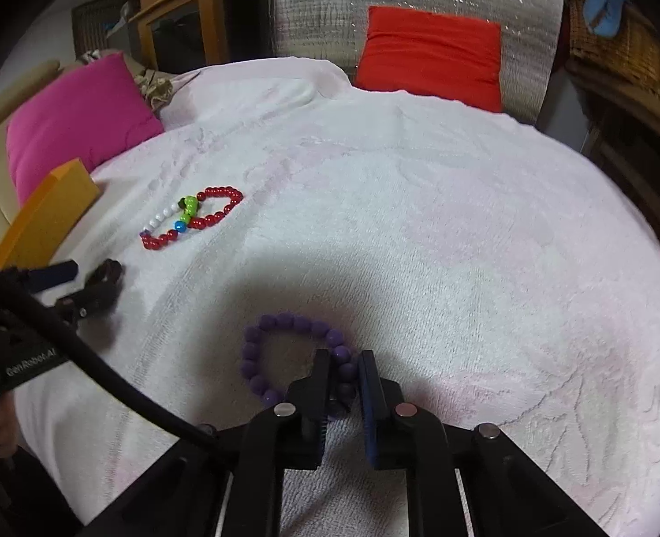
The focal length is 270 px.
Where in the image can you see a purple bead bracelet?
(252, 355)

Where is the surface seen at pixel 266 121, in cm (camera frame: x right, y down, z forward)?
(-9.3, -21.4, 34.6)

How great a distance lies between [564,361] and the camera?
4.30 inches

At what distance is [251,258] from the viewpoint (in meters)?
0.168

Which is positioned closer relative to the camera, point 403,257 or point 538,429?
point 538,429

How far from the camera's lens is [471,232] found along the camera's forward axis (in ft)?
0.573

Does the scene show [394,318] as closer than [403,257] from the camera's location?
Yes

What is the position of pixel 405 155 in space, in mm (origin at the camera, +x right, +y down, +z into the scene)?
(73, -112, 242)

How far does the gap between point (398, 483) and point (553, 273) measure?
0.585ft

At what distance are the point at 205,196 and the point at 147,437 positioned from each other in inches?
8.02

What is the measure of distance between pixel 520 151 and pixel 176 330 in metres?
0.452

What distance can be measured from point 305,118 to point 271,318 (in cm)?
31.9

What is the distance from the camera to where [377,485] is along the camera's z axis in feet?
0.276

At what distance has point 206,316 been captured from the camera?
14.2 cm

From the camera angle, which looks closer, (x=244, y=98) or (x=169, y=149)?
(x=169, y=149)

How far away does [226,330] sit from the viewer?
13.6 cm

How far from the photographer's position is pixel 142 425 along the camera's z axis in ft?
0.327

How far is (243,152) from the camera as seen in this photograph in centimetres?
27.5
